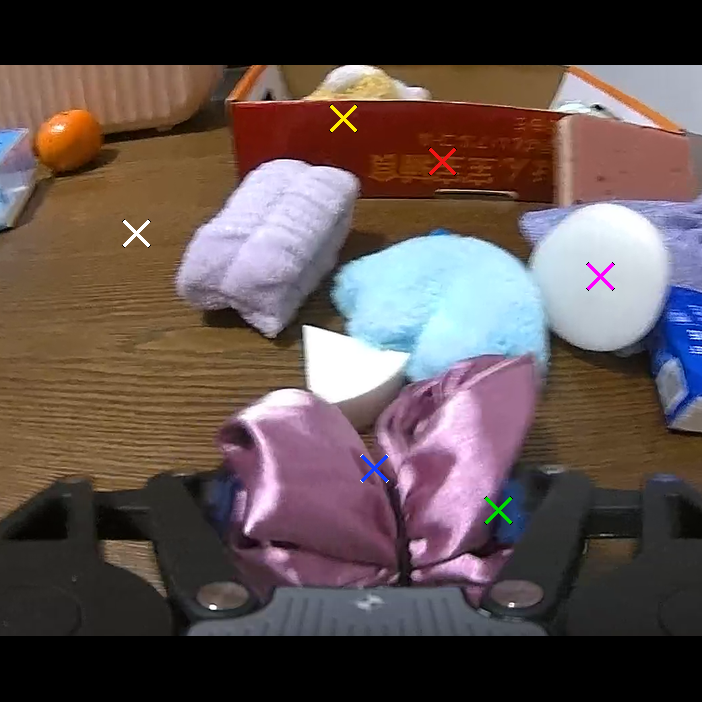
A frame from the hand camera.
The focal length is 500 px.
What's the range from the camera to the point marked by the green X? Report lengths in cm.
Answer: 10.8 cm
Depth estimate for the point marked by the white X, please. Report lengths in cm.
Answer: 29.6 cm
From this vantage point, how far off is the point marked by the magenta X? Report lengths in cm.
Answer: 18.4 cm
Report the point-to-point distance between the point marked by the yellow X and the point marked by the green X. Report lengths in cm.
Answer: 25.1 cm
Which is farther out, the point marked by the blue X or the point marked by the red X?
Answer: the point marked by the red X
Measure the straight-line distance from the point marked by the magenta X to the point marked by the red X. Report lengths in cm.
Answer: 15.8 cm
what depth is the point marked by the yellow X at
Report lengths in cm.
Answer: 28.3 cm
